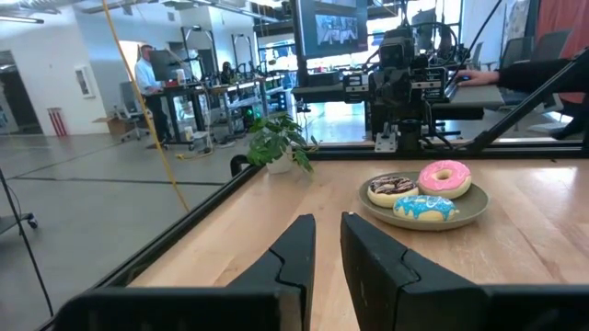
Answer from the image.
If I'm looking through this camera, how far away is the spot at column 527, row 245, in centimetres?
37.3 cm.
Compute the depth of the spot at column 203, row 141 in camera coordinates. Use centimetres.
437.2 cm.
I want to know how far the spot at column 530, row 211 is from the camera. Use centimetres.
44.6 cm.
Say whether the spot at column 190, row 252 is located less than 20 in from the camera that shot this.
Yes.
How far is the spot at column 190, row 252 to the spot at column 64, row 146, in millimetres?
5933 mm.
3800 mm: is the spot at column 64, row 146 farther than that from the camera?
Yes.
